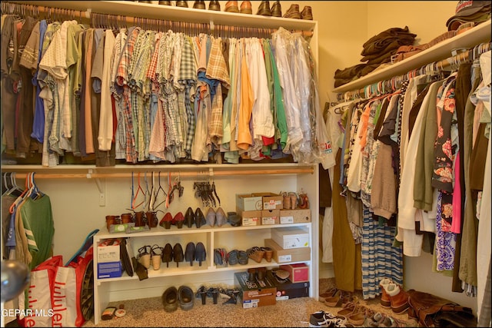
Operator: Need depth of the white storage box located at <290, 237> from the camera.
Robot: 2.442m
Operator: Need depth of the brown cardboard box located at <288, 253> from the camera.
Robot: 2.433m
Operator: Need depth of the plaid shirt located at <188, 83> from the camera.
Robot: 2.150m
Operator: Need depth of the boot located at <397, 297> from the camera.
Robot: 2.138m
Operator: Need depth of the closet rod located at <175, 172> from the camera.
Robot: 2.457m
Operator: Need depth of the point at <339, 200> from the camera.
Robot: 2.602m
